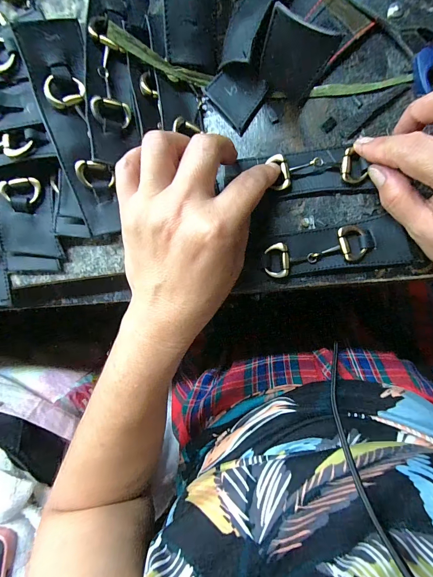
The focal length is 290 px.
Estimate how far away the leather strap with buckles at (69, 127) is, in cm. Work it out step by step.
Endpoints: (42, 21), (115, 234)
Real span ≈ 14.7 cm
Span in pixels = √((115 − 42)² + (234 − 21)²) = 225 px
Depth = focal length × real span / span in pixels = 290 × 14.7 / 225 = 18.9 cm
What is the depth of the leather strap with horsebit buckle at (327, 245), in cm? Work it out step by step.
Endpoints: (245, 263), (407, 238)
Real span ≈ 12.2 cm
Span in pixels = √((407 − 245)² + (263 − 238)²) = 164 px
Depth = focal length × real span / span in pixels = 290 × 12.2 / 164 = 21.6 cm
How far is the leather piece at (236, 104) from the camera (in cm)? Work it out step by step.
Endpoints: (219, 71), (256, 113)
Real span ≈ 4.2 cm
Span in pixels = √((256 − 219)² + (113 − 71)²) = 56 px
Depth = focal length × real span / span in pixels = 290 × 4.2 / 56 = 21.8 cm
